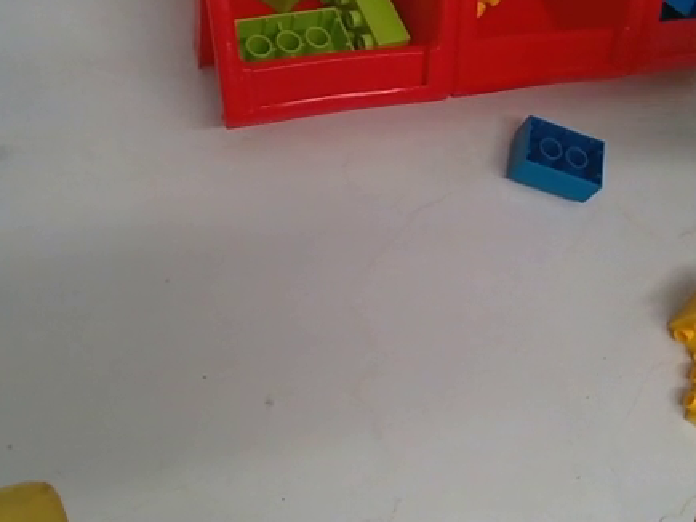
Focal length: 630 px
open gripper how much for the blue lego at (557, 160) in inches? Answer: 1.5
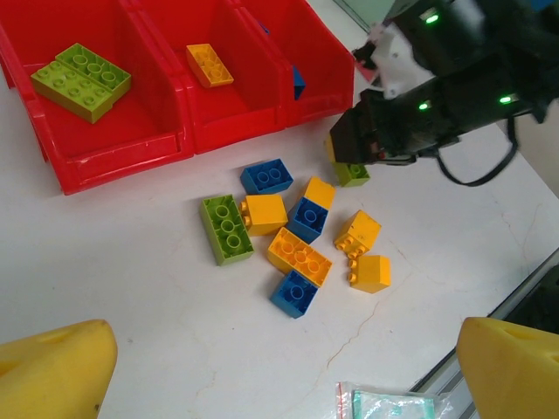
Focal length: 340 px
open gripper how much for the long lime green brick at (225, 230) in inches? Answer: 1.4
